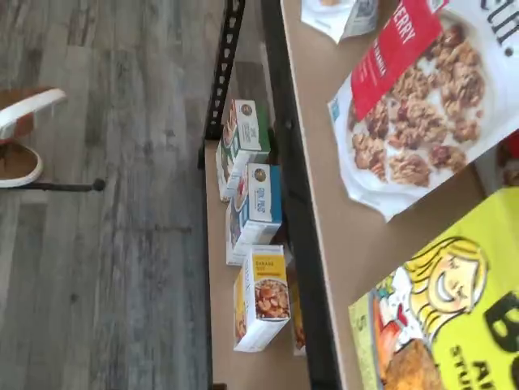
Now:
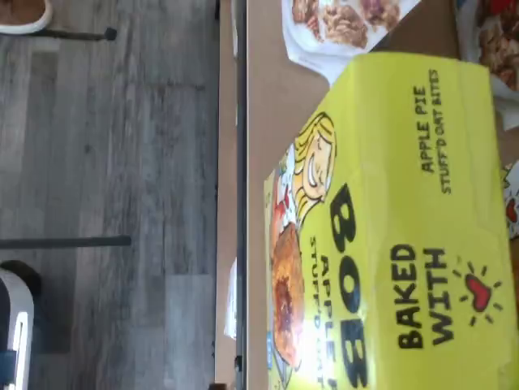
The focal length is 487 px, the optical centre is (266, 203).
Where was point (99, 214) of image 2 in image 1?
[84, 366]
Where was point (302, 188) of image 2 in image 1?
[429, 304]
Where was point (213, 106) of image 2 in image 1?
[200, 247]
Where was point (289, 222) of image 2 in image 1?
[412, 338]
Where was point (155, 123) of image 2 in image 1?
[143, 267]
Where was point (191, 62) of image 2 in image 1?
[177, 207]
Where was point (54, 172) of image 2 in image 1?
[38, 324]
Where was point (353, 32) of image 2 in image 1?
[417, 175]
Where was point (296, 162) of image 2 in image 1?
[413, 282]
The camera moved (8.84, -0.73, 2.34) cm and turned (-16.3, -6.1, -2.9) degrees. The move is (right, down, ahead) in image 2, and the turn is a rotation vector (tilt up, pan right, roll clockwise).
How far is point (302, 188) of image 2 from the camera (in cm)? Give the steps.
In image 1: (429, 304)
Lens distortion: small
Corrected for the turn = (429, 304) rotated by (16.3, 6.1, 2.9) degrees = (483, 175)
Parallax in x = 483 - 302 = 181 px
Pixels from centre = 483 - 266 = 217 px
Depth = (focal length × move right - pixels from centre × move ahead) / parallax = (487 × 8.84 - 217 × 2.34) / 181 = (4305.08 - 507.78) / 181 = 3797.3 / 181 = 21.0 cm
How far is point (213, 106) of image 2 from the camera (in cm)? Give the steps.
In image 1: (200, 247)
Lens distortion: small
Corrected for the turn = (200, 247) rotated by (16.3, 6.1, 2.9) degrees = (253, 105)
Parallax in x = 253 - 213 = 40 px
Pixels from centre = 253 - 266 = -13 px
Depth = (focal length × move right - pixels from centre × move ahead) / parallax = (487 × 8.84 - (-13) × 2.34) / 40 = (4305.08 - (-30.42)) / 40 = 4335.5 / 40 = 108.4 cm
